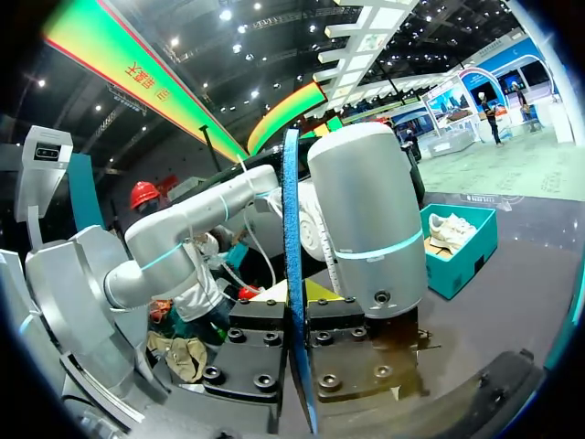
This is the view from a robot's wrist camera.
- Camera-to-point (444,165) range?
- 4.23 meters
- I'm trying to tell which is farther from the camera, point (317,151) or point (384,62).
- Point (384,62)
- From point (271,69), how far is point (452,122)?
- 6.55 meters
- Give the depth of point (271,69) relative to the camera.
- 4.94 meters
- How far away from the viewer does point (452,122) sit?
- 4.71 meters
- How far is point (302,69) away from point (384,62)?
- 3.44 meters
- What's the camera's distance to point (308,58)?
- 4.91 meters
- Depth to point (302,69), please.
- 5.27 meters
